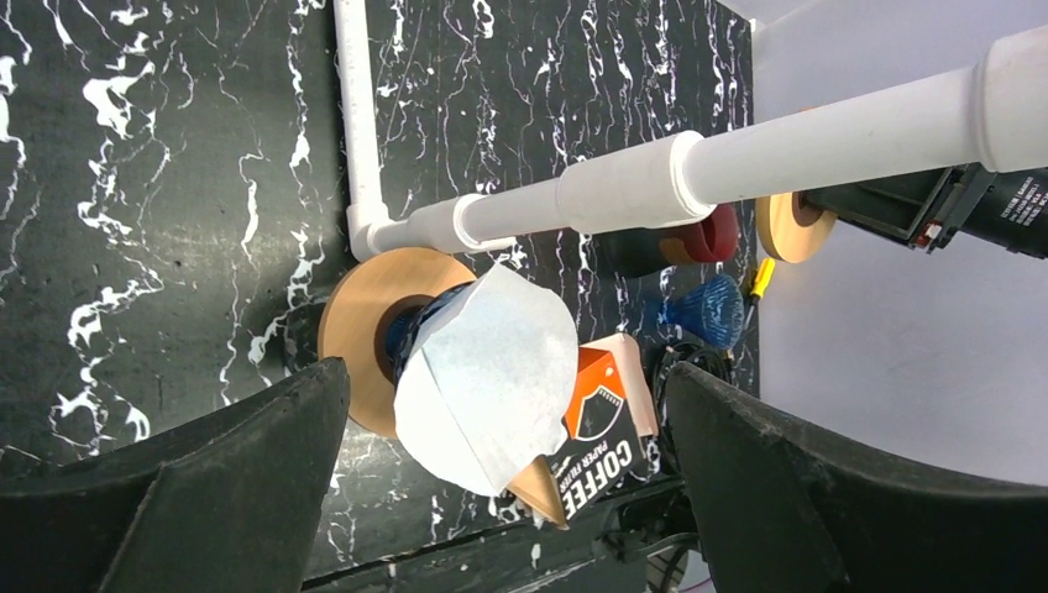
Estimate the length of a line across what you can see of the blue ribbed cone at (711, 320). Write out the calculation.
Real size ~ 8.7 cm
Edges: (693, 289), (727, 348)
Size in the image = sqrt((727 - 693)**2 + (348 - 289)**2) = 68 px
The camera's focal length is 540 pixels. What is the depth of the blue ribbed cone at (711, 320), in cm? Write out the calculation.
Depth = focal length * real size / size in the image = 540 * 8.7 / 68 = 69.1 cm
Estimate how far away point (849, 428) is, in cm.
78.8
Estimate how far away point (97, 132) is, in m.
0.351
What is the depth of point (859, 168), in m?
0.159
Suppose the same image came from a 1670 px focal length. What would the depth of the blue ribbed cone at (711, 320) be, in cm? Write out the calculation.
Depth = focal length * real size / size in the image = 1670 * 8.7 / 68 = 213.7 cm
